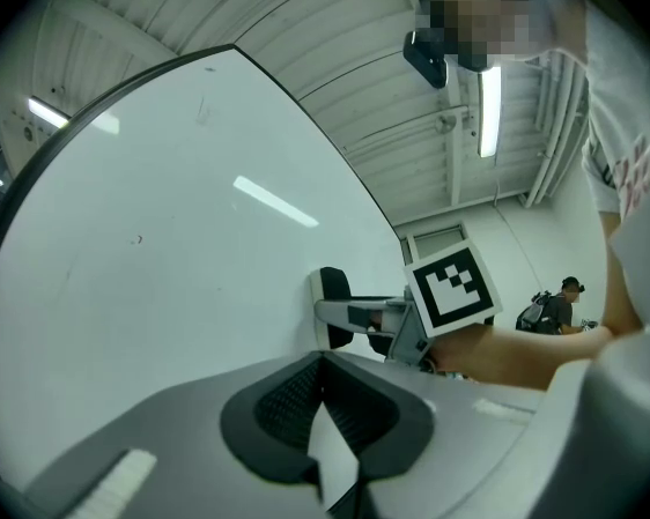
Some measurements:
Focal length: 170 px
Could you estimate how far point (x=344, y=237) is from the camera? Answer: About 36.5 centimeters.
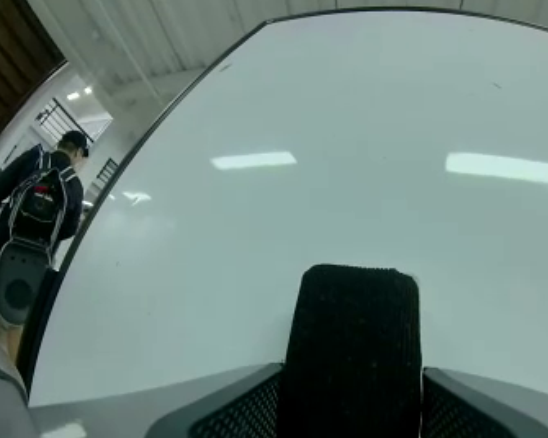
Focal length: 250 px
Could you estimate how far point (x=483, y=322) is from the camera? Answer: About 7.9 centimeters.
